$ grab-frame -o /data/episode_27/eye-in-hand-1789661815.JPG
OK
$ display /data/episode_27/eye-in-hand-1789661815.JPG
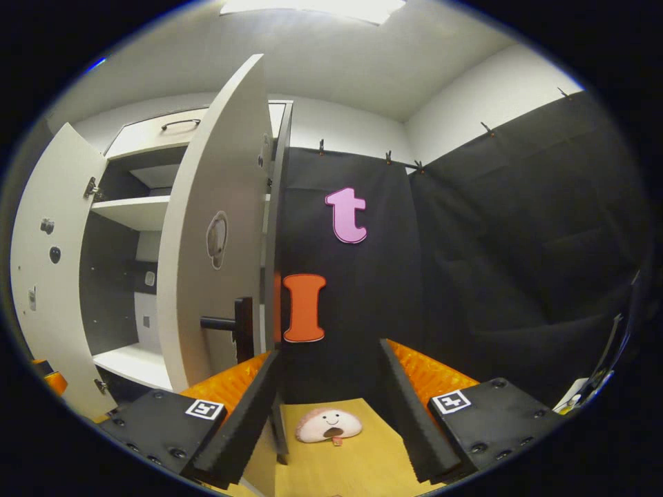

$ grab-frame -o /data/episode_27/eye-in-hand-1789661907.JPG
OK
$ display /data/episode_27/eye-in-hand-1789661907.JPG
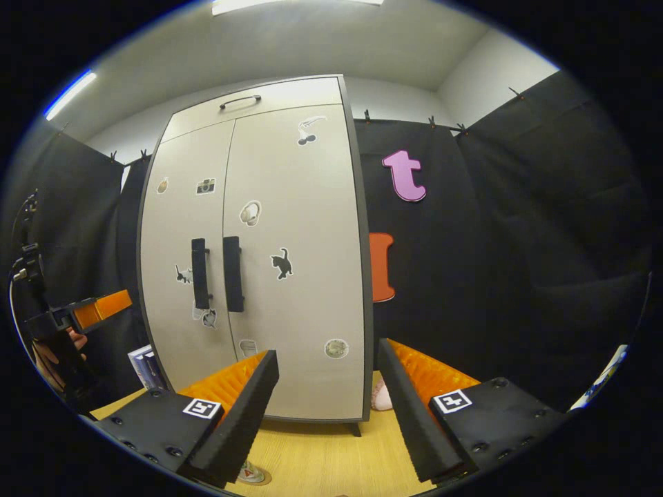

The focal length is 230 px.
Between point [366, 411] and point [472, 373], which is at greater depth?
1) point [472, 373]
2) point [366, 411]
1)

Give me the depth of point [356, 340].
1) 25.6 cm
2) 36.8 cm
2)

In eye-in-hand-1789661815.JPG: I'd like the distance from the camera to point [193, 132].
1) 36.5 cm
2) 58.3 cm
1)

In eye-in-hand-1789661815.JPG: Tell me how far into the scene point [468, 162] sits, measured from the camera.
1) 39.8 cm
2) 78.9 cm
2)

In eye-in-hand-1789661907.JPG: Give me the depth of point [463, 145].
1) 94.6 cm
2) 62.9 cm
1)

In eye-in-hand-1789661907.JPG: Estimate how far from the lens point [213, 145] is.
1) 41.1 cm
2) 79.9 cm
1)

